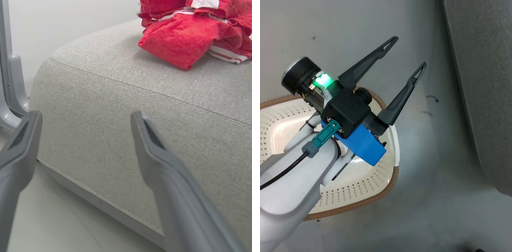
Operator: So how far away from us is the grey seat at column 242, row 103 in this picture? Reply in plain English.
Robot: 301 millimetres or so.
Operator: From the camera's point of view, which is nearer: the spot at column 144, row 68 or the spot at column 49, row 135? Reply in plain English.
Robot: Going with the spot at column 144, row 68.
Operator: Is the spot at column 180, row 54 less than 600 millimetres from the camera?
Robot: yep
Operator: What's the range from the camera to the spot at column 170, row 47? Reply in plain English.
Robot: I'd say 326 millimetres.
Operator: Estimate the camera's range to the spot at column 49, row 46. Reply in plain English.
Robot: Looks like 739 millimetres.
